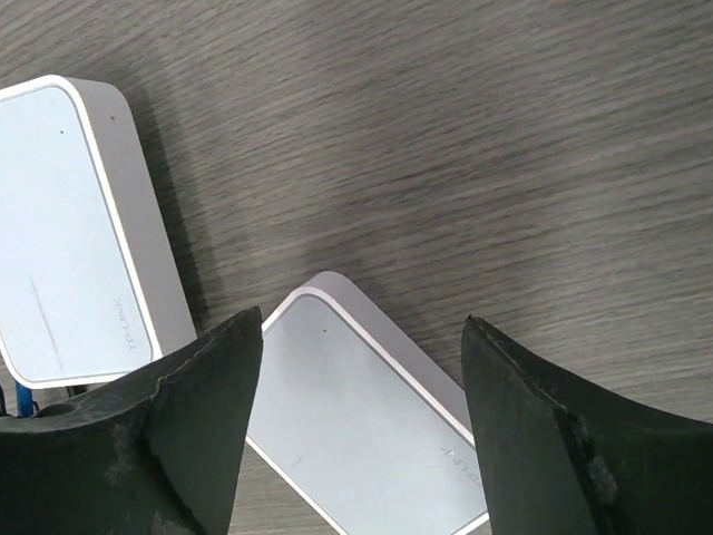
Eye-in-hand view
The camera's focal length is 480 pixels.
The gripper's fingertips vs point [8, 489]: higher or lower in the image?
higher
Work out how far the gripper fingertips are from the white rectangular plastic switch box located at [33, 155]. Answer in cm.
~12.0 centimetres
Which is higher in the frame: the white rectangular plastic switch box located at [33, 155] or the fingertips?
the white rectangular plastic switch box located at [33, 155]
